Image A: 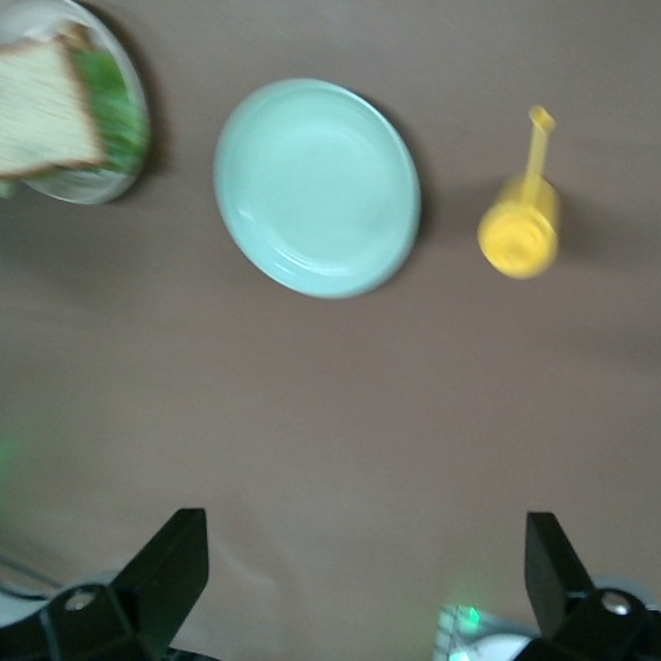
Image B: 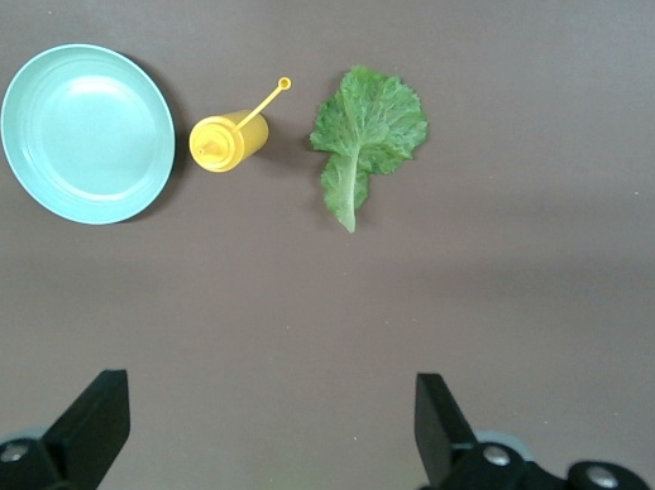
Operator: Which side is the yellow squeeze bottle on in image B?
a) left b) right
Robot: a
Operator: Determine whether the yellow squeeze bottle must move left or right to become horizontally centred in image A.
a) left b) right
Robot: a
